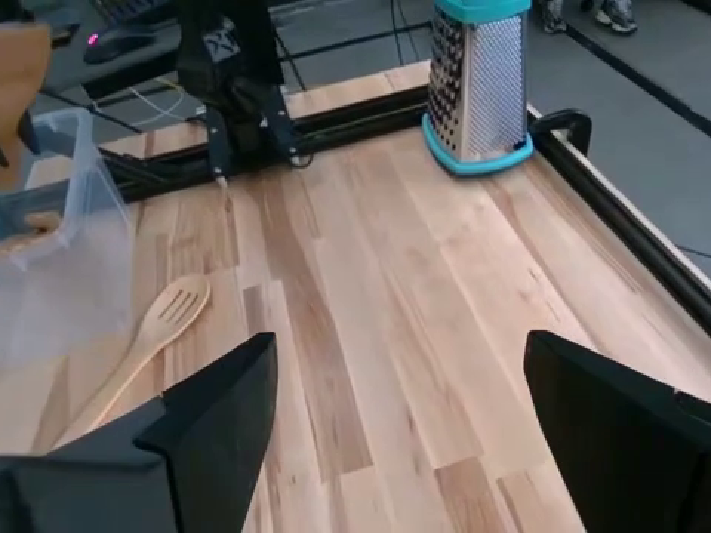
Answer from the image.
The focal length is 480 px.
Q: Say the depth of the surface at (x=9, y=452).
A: approximately 44.8 centimeters
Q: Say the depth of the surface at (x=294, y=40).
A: approximately 320.7 centimeters
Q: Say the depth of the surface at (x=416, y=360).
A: approximately 45.1 centimeters
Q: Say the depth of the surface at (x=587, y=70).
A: approximately 249.3 centimeters
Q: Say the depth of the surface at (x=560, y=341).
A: approximately 9.9 centimeters
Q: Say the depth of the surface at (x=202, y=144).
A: approximately 73.3 centimeters
